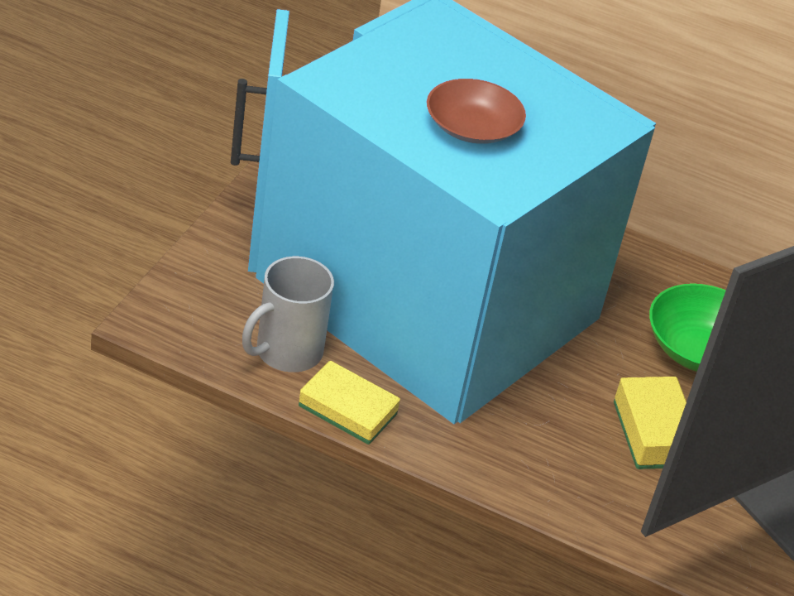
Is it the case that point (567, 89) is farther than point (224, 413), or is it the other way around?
point (224, 413)

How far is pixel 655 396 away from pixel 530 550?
735 mm

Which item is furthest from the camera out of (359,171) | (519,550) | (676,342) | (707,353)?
(519,550)

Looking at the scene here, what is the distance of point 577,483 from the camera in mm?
1914

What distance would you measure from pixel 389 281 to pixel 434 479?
21.9cm

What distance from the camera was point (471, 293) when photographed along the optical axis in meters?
1.836

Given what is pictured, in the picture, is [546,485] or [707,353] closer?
[707,353]

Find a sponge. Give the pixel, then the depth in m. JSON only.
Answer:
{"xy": [349, 402], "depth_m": 1.921}

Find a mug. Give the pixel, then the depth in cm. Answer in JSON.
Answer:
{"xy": [289, 320], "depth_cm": 192.7}

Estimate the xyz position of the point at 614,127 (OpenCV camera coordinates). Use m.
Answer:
(0.235, -0.184, 1.912)

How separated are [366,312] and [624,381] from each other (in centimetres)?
30.0

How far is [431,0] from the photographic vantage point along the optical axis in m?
2.048

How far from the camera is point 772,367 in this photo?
168.3 centimetres

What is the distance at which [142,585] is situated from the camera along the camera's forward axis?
8.223 feet

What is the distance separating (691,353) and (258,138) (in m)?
1.400

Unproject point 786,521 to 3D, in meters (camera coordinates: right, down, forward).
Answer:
(0.419, 0.240, 1.902)

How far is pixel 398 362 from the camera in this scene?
6.472 ft

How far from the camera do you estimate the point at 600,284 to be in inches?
80.90

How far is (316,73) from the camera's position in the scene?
1911 mm
